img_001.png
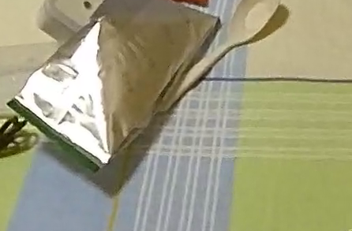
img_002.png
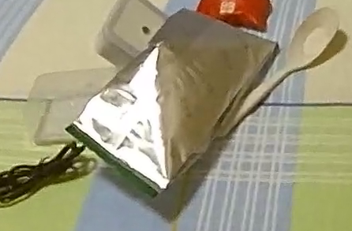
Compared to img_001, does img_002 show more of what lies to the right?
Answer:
No.
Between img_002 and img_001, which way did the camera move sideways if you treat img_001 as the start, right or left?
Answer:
Left.
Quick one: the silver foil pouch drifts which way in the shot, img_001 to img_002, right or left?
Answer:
Right.
